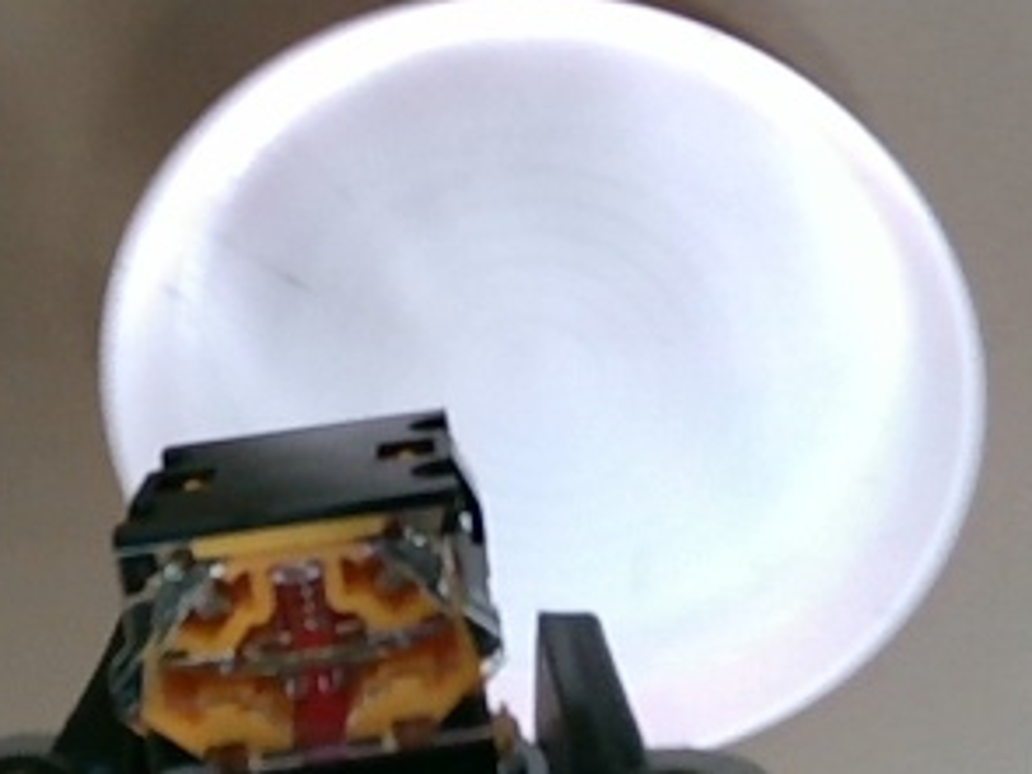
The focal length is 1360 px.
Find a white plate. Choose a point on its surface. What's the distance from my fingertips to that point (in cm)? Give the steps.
Where the fingertips would meet: pixel (377, 688), depth ≈ 16.4 cm
White plate: pixel (547, 215), depth ≈ 28.6 cm
Ahead = object depth − fingertip depth = 28.6 − 16.4 = 12.2 cm
Right of the fingertips ≈ 2.8 cm
Down from the fingertips ≈ -5.5 cm
Distance = √(ahead² + right² + down²) = √(12.2² + 2.8² + (-5.5)²) = 13.7 cm
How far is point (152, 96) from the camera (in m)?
0.293
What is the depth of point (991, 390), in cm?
29.6
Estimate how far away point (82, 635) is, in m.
0.342
